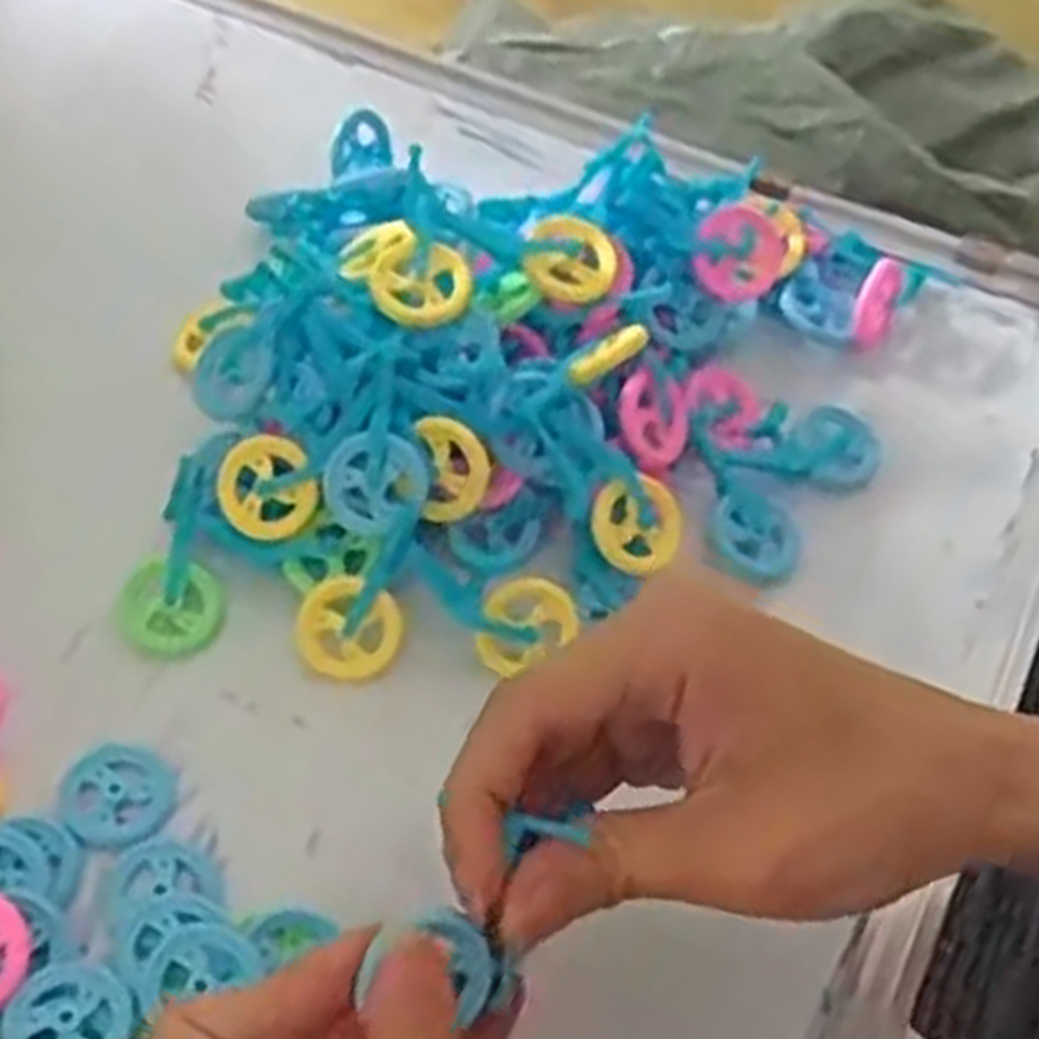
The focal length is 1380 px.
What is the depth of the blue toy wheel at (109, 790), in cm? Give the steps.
Edge pixels: (56, 797), (178, 797)
Real span: about 3.3 cm
Span in the image = 178 - 56 = 122 px
Distance from the camera = focal length * real span / span in the image = 1380 * 3.3 / 122 = 37.3 cm
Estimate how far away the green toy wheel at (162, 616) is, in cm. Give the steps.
Edge pixels: (116, 607), (224, 607)
Real span: about 3.2 cm
Span in the image = 224 - 116 = 108 px
Distance from the camera = focal length * real span / span in the image = 1380 * 3.2 / 108 = 40.9 cm
